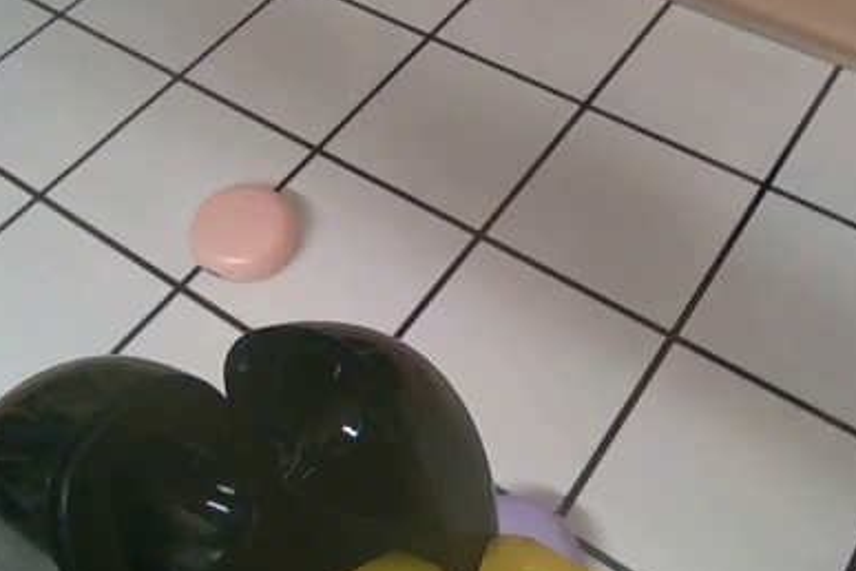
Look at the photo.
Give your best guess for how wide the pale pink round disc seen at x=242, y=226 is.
~4.8 cm

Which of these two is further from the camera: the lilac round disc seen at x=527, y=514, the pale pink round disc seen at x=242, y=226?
the pale pink round disc

